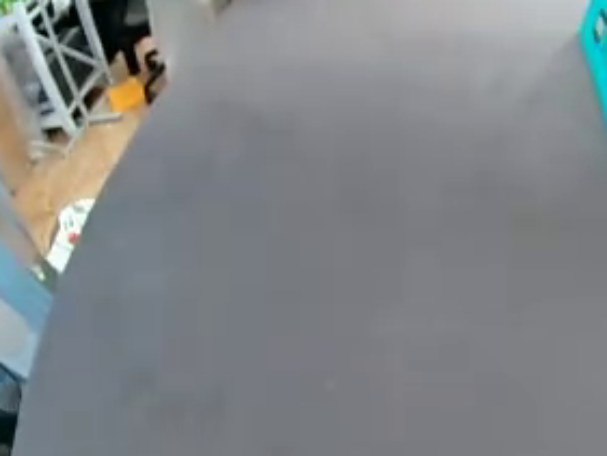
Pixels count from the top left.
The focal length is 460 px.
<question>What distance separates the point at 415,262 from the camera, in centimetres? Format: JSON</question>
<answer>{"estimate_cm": 41.6}</answer>
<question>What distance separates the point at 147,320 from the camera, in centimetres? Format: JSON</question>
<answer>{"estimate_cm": 43.0}</answer>
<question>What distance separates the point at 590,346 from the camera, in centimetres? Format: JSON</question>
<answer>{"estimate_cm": 33.4}</answer>
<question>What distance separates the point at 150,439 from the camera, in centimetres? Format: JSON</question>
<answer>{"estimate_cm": 35.9}</answer>
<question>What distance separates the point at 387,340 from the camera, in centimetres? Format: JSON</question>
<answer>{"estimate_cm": 37.5}</answer>
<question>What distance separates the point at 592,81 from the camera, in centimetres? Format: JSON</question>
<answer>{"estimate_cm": 56.9}</answer>
